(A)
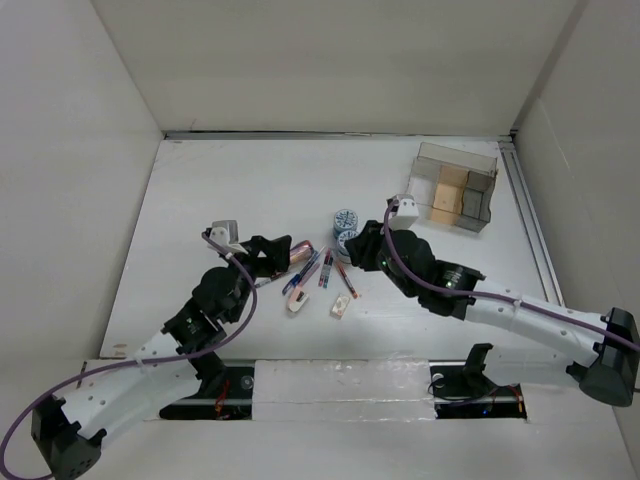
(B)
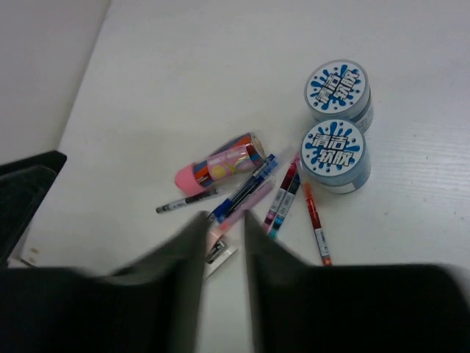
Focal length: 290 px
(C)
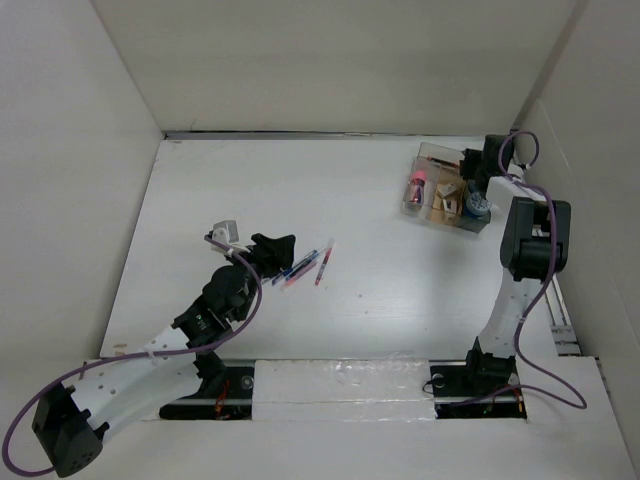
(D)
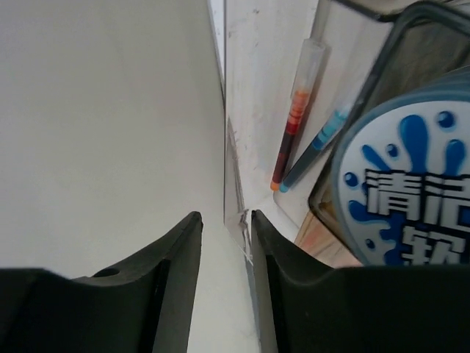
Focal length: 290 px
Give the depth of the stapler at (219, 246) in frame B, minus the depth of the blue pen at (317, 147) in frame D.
16.3 centimeters
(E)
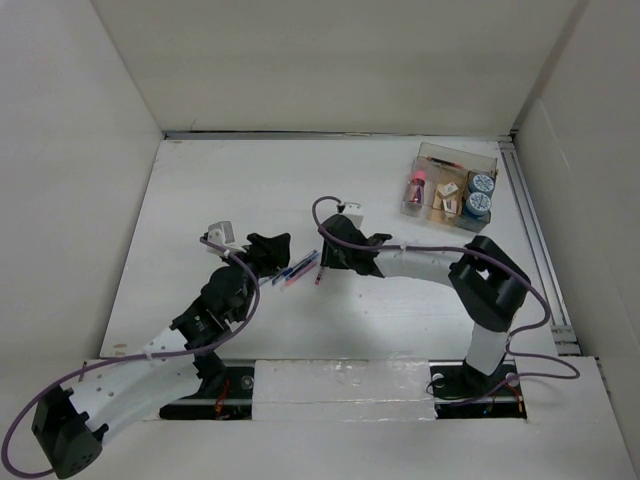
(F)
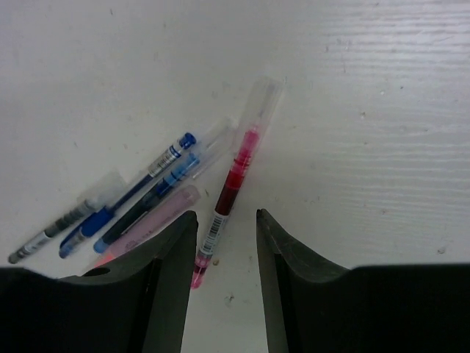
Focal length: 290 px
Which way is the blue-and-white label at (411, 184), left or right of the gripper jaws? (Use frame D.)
right
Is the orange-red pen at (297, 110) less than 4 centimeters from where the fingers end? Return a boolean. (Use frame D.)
false
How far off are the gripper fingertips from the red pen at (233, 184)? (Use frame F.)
2.7 centimeters
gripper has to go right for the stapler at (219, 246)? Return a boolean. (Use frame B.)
false
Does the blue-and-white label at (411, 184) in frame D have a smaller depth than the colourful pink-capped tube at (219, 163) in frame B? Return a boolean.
true
